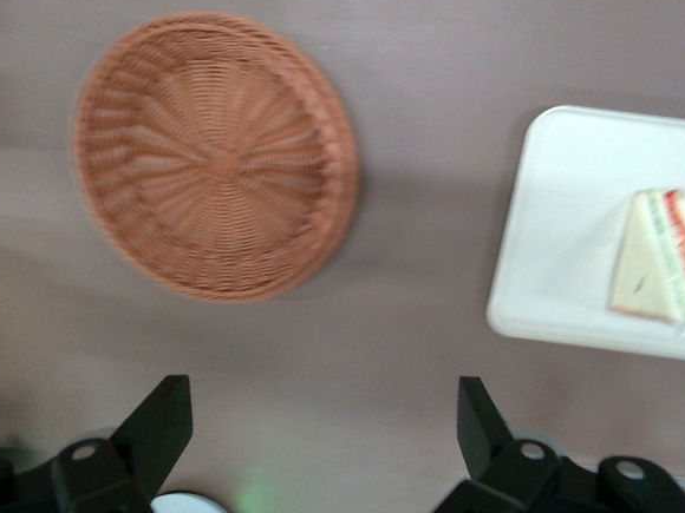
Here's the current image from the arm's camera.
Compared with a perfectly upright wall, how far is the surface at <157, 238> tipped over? 42°.
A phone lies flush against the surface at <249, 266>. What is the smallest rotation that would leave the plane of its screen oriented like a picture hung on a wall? 36°.
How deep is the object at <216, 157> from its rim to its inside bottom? 4.4 centimetres.
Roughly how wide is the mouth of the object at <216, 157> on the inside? 27.6 centimetres.
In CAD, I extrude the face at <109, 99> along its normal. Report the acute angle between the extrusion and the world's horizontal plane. 33°.
